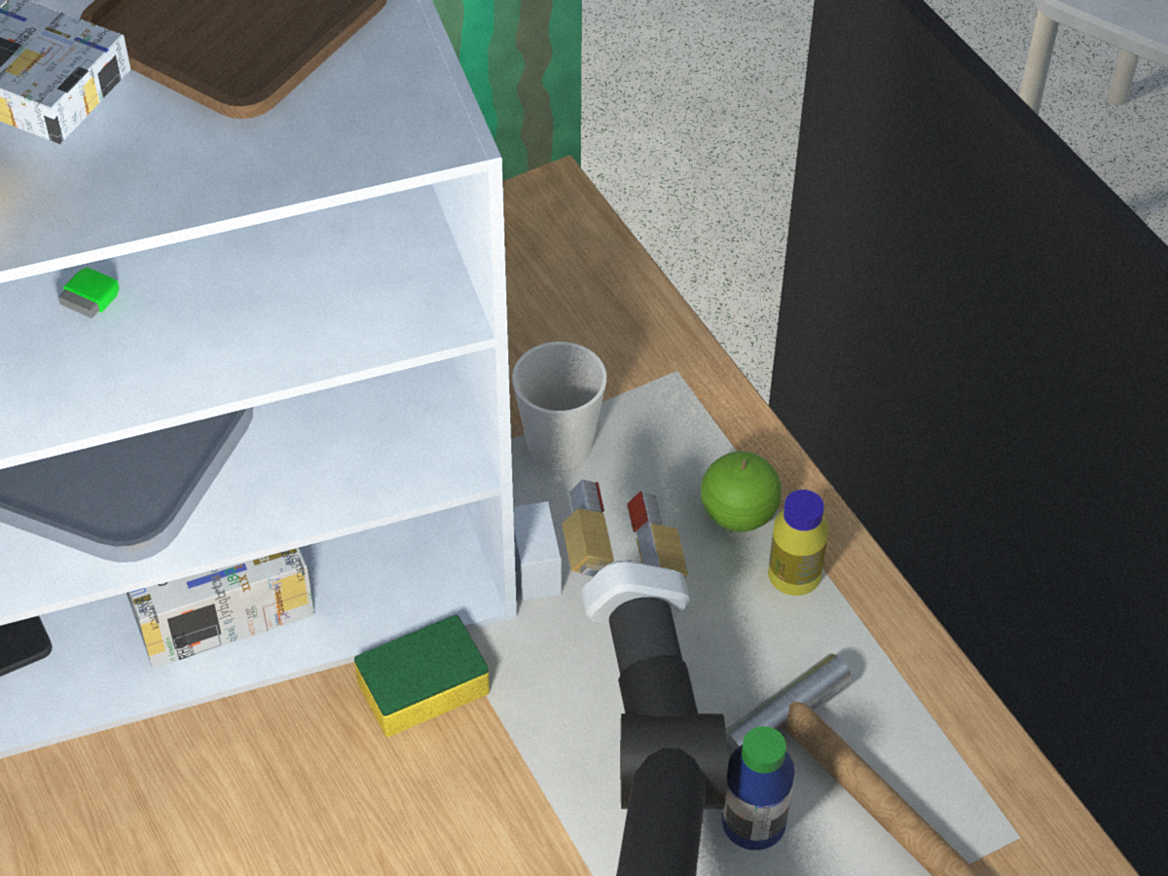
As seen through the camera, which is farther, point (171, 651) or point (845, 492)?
point (845, 492)

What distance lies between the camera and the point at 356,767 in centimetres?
163.2

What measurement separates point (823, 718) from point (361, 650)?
357 mm

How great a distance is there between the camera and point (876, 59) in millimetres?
2023

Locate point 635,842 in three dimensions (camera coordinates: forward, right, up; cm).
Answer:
(141.8, 3.3, -26.2)

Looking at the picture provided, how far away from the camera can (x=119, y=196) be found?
130.4 centimetres

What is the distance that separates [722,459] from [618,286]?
256mm

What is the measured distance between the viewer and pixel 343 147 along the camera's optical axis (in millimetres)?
1330

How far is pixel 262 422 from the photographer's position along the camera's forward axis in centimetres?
161.6

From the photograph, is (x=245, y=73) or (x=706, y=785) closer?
(x=245, y=73)

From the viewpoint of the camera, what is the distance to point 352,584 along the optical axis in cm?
172.4

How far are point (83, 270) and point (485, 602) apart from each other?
1.407 ft

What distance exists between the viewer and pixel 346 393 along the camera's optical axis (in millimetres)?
1633

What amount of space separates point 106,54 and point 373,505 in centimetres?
39.1

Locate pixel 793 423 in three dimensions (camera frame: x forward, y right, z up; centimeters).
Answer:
(251.6, 24.1, 1.6)

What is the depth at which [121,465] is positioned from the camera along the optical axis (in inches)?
62.44

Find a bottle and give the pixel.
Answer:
[798, 544]

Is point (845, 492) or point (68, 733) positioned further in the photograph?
point (845, 492)
